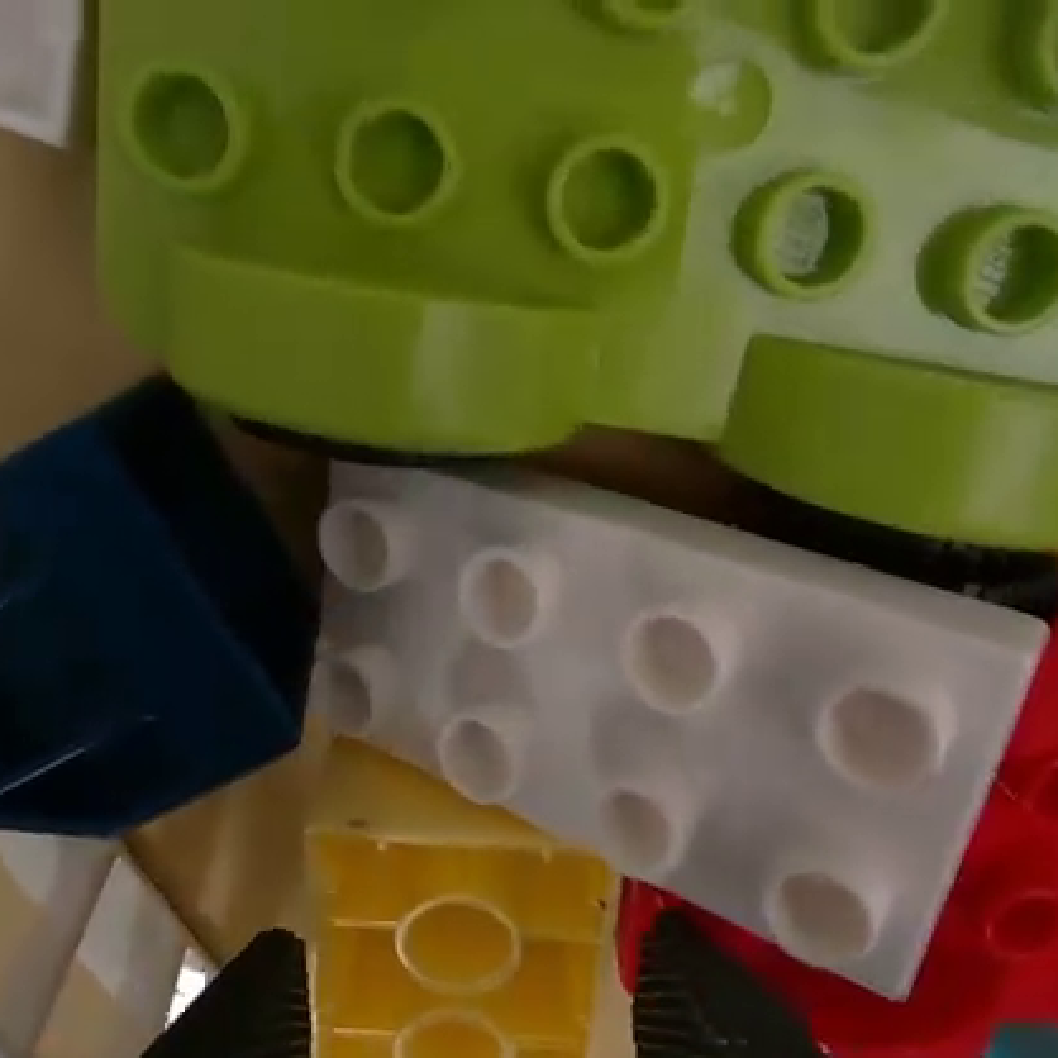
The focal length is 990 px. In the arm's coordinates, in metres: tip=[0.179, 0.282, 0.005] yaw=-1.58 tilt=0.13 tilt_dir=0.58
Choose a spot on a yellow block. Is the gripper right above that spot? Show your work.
Yellow block: pixel (456, 1001)
Where the gripper would land: (478, 938)
Offset right in the image ~ -0.002 m
Offset up in the image ~ -0.009 m
Image right, in the arm's axes = (cos(yaw), sin(yaw)) = (cos(-1.58), sin(-1.58)) = (-0.009, -1.000)
Image up, in the arm's axes = (-sin(yaw), cos(yaw)) = (1.000, -0.009)
Move = offset right * image right + offset up * image up = -0.002 * (-0.009, -1.000) + (-0.009) * (1.000, -0.009) = (-0.009, 0.002) m
Target = tip + move = (0.179, 0.282) + (-0.009, 0.002) = (0.170, 0.284) m
Distance to move = sqrt((-0.009)**2 + 0.002**2) = 0.009 m
Lined up (within 0.02 m)? 0.009 < 0.02, so yes
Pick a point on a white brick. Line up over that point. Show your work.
White brick: pixel (651, 672)
Where the gripper would land: (478, 938)
Offset right in the image ~ 0.015 m
Offset up in the image ~ 0.032 m
Image right, in the arm's axes = (cos(yaw), sin(yaw)) = (cos(-1.58), sin(-1.58)) = (-0.009, -1.000)
Image up, in the arm's axes = (-sin(yaw), cos(yaw)) = (1.000, -0.009)
Move = offset right * image right + offset up * image up = 0.015 * (-0.009, -1.000) + 0.032 * (1.000, -0.009) = (0.032, -0.015) m
Target = tip + move = (0.179, 0.282) + (0.032, -0.015) = (0.211, 0.267) m
Distance to move = sqrt(0.032**2 + (-0.015)**2) = 0.035 m
Lined up before moving (within 0.02 m)? 0.035 >= 0.02, so no
